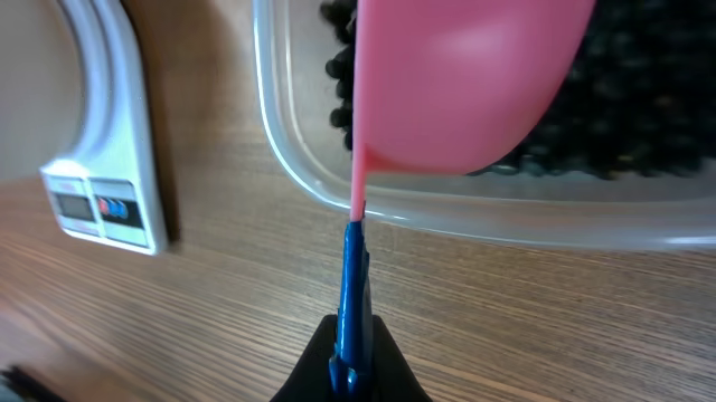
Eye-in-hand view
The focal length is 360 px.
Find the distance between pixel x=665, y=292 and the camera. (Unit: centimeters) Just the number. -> 14.3
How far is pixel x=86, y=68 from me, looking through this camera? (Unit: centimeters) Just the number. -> 24.1
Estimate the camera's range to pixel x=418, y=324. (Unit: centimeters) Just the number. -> 20.0
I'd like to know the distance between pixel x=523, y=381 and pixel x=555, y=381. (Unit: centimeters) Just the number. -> 1.4
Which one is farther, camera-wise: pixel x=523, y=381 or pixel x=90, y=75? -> pixel x=90, y=75
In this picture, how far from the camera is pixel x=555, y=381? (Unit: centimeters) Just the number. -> 17.0
